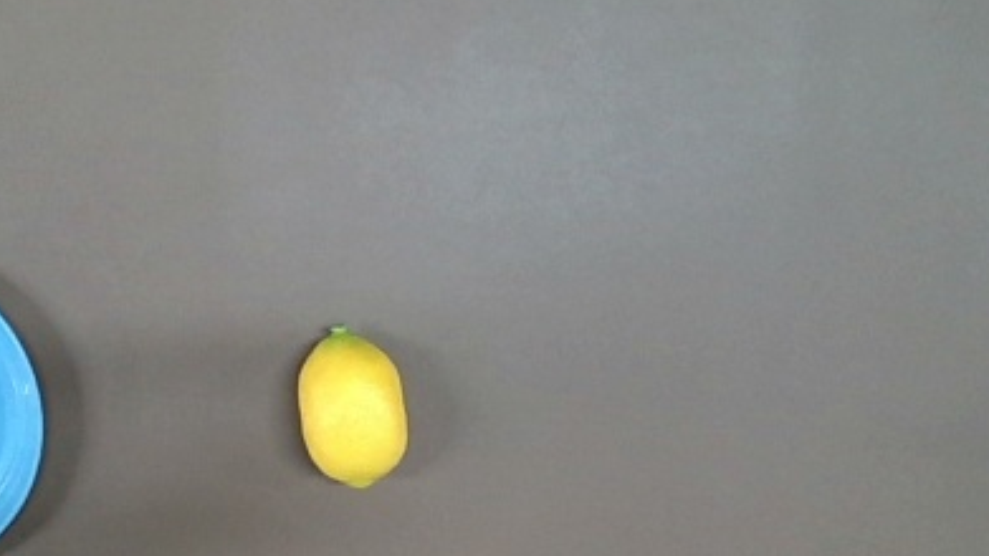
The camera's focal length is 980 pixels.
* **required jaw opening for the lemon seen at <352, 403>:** 5.7 cm
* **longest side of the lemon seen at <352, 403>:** 8.6 cm
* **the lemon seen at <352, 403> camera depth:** 52.6 cm
